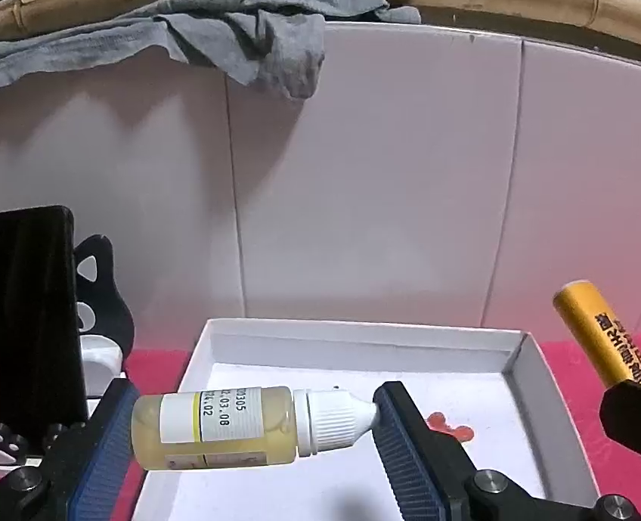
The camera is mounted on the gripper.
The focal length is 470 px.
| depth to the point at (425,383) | 342mm. |
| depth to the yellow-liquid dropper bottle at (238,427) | 100mm. |
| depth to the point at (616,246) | 349mm. |
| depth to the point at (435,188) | 314mm. |
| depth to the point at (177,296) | 338mm. |
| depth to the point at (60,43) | 241mm. |
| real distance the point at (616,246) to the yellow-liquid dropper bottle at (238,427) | 377mm. |
